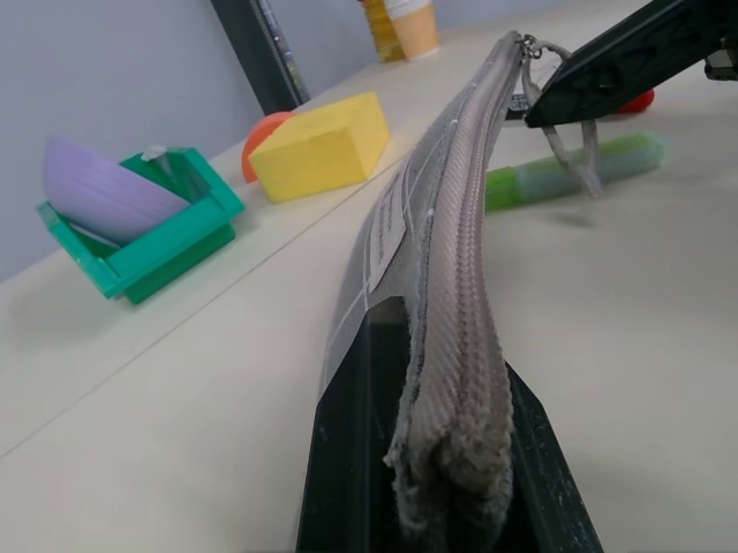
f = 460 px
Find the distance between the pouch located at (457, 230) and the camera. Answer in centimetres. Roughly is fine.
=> I'd say 7 centimetres.
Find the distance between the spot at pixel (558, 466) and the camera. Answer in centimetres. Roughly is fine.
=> I'd say 6 centimetres.
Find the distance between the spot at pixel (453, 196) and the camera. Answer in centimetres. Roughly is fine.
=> I'd say 8 centimetres.
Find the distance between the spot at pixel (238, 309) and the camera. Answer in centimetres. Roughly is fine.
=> I'd say 29 centimetres.
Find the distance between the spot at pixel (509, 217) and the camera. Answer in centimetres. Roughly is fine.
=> I'd say 25 centimetres.
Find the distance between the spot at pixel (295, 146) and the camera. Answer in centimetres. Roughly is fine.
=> I'd say 38 centimetres.
